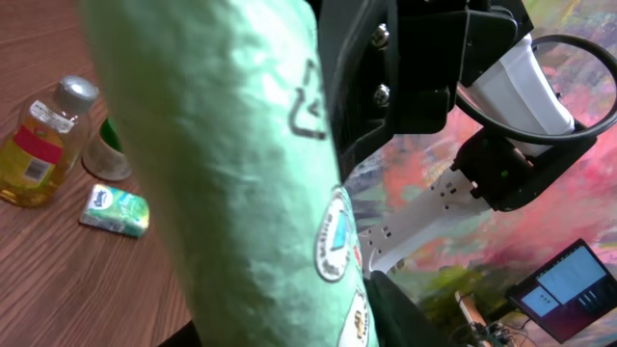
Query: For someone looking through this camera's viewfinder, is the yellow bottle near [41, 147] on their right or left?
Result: Left.
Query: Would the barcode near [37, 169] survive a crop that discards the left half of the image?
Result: No.
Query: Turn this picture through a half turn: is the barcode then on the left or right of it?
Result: Right.
